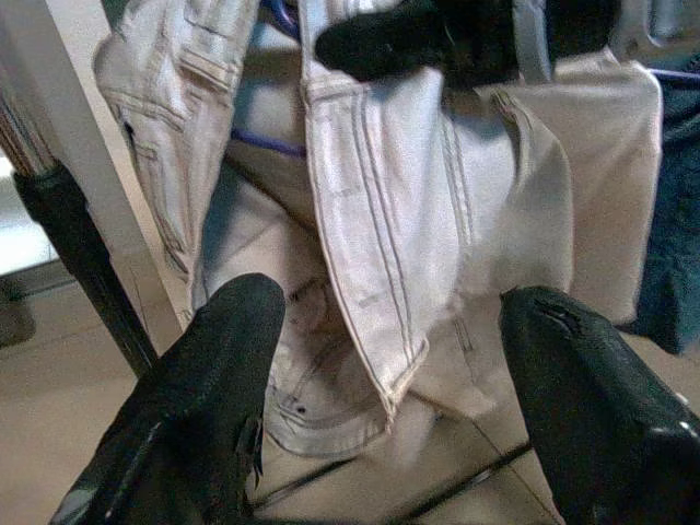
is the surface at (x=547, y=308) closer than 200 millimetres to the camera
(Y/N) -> Y
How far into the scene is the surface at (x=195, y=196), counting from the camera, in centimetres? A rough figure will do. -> 26 centimetres
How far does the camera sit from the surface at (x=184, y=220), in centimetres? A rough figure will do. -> 29 centimetres
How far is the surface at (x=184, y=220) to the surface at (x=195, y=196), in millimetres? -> 29 millimetres
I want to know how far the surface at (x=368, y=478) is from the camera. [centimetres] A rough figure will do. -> 89 centimetres
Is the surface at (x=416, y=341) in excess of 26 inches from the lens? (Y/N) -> N
